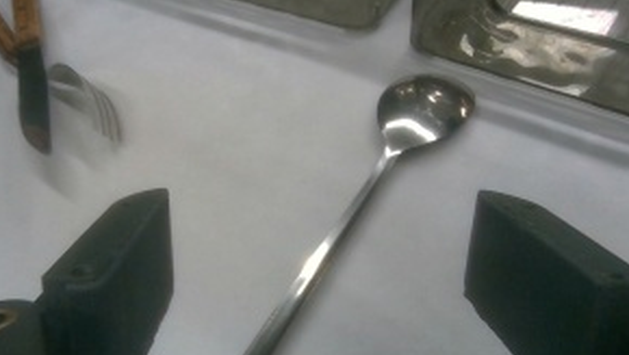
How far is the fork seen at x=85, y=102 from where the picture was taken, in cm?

Roughly 23.5 centimeters

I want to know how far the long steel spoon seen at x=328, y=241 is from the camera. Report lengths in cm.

Roughly 17.4 centimeters

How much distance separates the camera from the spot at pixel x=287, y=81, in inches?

Roughly 9.0 inches

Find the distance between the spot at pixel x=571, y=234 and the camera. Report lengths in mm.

Roughly 83 millimeters

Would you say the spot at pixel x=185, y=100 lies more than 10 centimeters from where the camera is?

Yes

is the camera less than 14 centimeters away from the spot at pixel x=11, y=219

No

